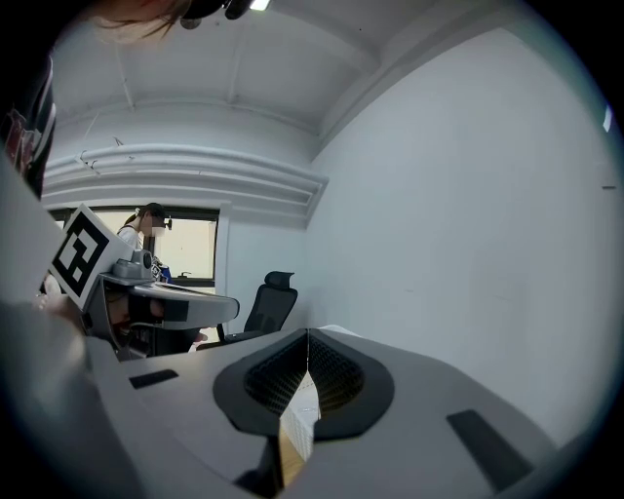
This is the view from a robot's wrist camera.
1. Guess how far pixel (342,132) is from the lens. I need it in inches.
49 inches.
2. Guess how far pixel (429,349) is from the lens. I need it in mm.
555 millimetres.
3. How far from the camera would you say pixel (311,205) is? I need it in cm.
176 centimetres.
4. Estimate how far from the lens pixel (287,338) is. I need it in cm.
9 centimetres.
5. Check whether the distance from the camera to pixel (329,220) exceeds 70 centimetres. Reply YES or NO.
YES.
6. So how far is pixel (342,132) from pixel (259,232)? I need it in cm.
141 centimetres.
